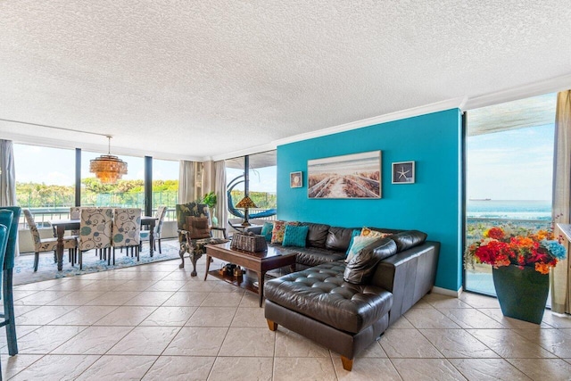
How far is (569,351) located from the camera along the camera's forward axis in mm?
2006

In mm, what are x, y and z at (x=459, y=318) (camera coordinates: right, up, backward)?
(1762, -1298, -2527)

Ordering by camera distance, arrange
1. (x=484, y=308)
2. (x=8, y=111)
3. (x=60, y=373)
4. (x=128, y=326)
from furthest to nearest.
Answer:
(x=8, y=111) > (x=484, y=308) > (x=128, y=326) > (x=60, y=373)

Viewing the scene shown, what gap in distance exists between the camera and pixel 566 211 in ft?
8.55

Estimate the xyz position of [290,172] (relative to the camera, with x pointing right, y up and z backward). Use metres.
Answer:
(0.10, 0.37, -5.12)

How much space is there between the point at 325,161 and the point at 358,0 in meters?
3.01

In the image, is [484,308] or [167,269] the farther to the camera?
[167,269]

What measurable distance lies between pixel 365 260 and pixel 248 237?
162 centimetres

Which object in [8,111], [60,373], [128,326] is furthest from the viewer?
[8,111]

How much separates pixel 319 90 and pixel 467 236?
2.65 meters

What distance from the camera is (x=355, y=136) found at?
413 centimetres

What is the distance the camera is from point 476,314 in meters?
2.63

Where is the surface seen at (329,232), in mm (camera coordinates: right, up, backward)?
(699, -664, -3963)

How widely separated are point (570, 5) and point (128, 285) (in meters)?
5.03

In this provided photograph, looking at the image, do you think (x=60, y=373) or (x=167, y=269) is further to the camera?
(x=167, y=269)

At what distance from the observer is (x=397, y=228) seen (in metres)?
3.58

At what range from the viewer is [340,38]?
190 centimetres

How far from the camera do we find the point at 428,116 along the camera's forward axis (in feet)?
11.0

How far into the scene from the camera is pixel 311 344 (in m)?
2.08

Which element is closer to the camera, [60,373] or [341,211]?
[60,373]

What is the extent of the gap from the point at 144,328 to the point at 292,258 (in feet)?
5.58

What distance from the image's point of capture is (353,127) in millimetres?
4129

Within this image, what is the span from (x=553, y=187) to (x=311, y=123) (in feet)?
10.1
